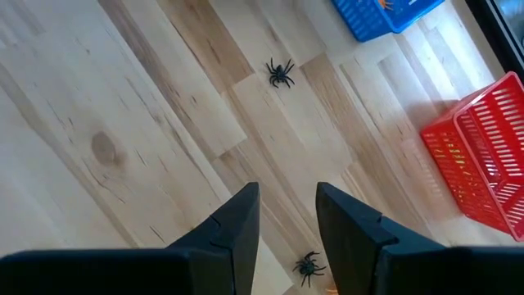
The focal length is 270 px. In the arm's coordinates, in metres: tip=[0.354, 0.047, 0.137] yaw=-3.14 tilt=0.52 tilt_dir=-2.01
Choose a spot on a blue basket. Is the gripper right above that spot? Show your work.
Blue basket: at (373, 20)
Spot straight below the gripper: (240, 183)
Gap right in the picture ≈ 0.126 m
Gap up in the picture ≈ 0.162 m
Picture right, in the arm's axes = (cos(yaw), sin(yaw)) = (cos(-3.14), sin(-3.14)) = (-1.000, -0.002)
Picture up, in the arm's axes = (-sin(yaw), cos(yaw)) = (0.002, -1.000)
Move = gap right × picture right + gap up × picture up = 0.126 × (-1.000, -0.002) + 0.162 × (0.002, -1.000) = (-0.126, -0.162) m
Goal = tip + move = (0.354, 0.047) + (-0.126, -0.162) = (0.228, -0.115) m
Distance to move = √((-0.126)² + (-0.162)²) = 0.205 m
Lined up (within 0.02 m)? 0.205 ≥ 0.02, so no
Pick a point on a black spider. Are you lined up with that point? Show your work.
Black spider: at (308, 269)
Spot straight below the gripper: (240, 183)
Gap right in the picture ≈ 0.069 m
Gap up in the picture ≈ -0.085 m
Picture right, in the arm's axes = (cos(yaw), sin(yaw)) = (cos(-3.14), sin(-3.14)) = (-1.000, -0.002)
Picture up, in the arm's axes = (-sin(yaw), cos(yaw)) = (0.002, -1.000)
Move = gap right × picture right + gap up × picture up = 0.069 × (-1.000, -0.002) + (-0.085) × (0.002, -1.000) = (-0.069, 0.085) m
Goal = tip + move = (0.354, 0.047) + (-0.069, 0.085) = (0.285, 0.132) m
Distance to move = √((-0.069)² + 0.085²) = 0.109 m
Lined up (within 0.02 m)? 0.109 ≥ 0.02, so no
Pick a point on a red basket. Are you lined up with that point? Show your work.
Red basket: at (455, 134)
Spot straight below the gripper: (240, 183)
Gap right in the picture ≈ 0.216 m
Gap up in the picture ≈ 0.050 m
Picture right, in the arm's axes = (cos(yaw), sin(yaw)) = (cos(-3.14), sin(-3.14)) = (-1.000, -0.002)
Picture up, in the arm's axes = (-sin(yaw), cos(yaw)) = (0.002, -1.000)
Move = gap right × picture right + gap up × picture up = 0.216 × (-1.000, -0.002) + 0.050 × (0.002, -1.000) = (-0.216, -0.050) m
Goal = tip + move = (0.354, 0.047) + (-0.216, -0.050) = (0.138, -0.003) m
Distance to move = √((-0.216)² + (-0.050)²) = 0.222 m
Lined up (within 0.02 m)? 0.222 ≥ 0.02, so no
